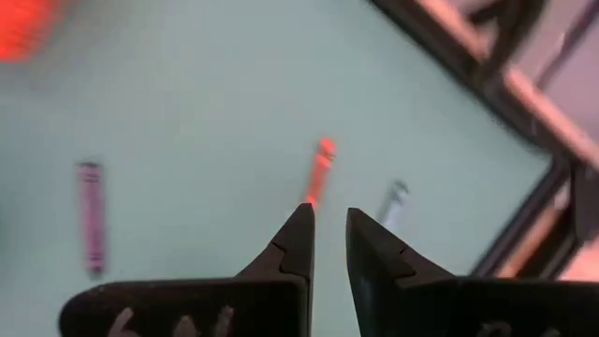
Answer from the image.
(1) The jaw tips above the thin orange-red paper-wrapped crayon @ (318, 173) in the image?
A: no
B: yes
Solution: A
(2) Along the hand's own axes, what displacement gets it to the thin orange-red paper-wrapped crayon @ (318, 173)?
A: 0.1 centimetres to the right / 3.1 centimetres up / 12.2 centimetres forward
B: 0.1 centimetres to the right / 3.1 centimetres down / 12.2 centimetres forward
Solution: B
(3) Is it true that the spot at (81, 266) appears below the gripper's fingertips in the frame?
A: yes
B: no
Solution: A
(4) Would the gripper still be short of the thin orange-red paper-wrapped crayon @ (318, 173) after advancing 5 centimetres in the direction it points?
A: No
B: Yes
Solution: B
